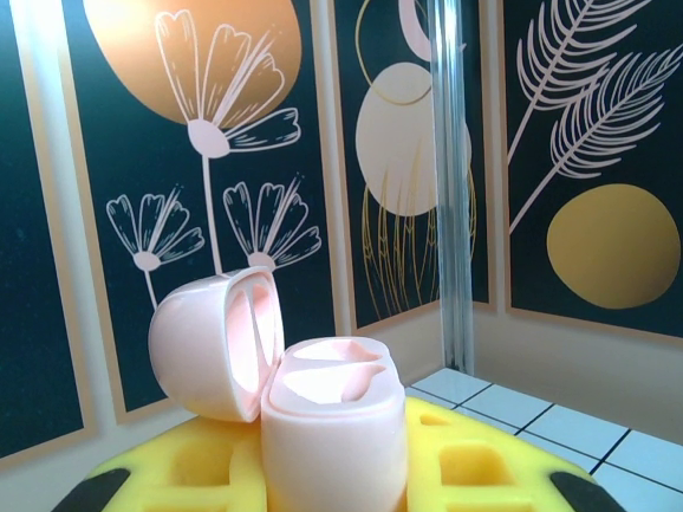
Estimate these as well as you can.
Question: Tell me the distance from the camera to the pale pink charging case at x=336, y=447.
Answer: Approx. 0.060 m.

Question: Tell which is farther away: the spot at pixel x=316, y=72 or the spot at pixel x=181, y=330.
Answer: The spot at pixel x=316, y=72.

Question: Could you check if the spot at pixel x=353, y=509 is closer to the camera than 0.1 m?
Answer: Yes.

